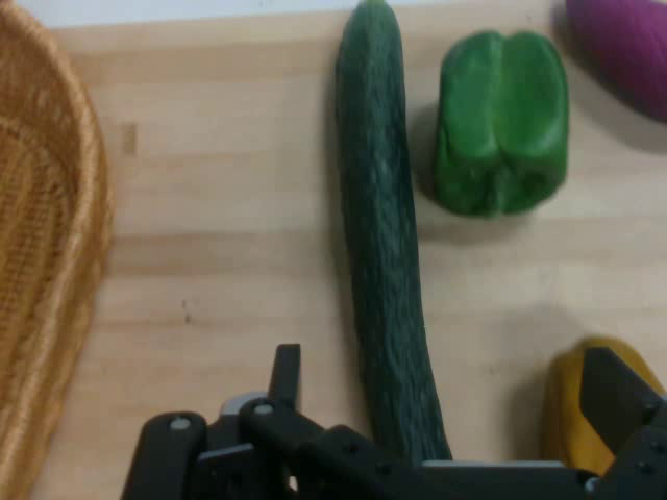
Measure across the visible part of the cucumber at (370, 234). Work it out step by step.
Real size ≈ 3.4 cm
Endpoints: (345, 238), (415, 229)
Size in pixels = √((415 − 345)² + (238 − 229)²) = 71 px
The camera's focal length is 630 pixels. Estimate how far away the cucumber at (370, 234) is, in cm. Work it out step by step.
Distance = focal length × real size / size in pixels = 630 × 3.4 / 71 = 30.2 cm
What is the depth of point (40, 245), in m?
0.344
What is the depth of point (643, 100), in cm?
32.7
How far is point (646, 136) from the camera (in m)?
0.333
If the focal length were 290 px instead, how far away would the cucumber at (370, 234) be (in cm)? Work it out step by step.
Distance = focal length × real size / size in pixels = 290 × 3.4 / 71 = 13.9 cm
